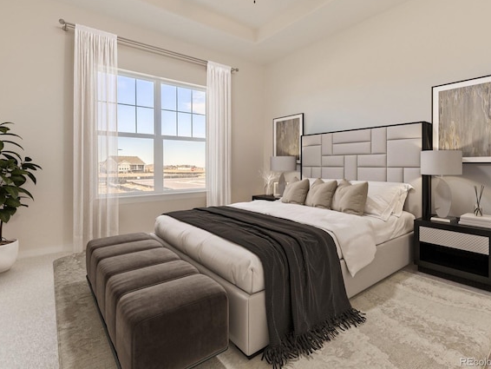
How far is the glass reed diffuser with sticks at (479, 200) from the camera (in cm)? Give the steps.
Opposite edges: (479, 185), (479, 216)
Real size ~ 30.6 cm
Size in the image = 216 - 185 = 31 px
Focal length ~ 270 px
Distance from the camera = focal length * real size / size in the image = 270 * 30.6 / 31 = 266.5 cm
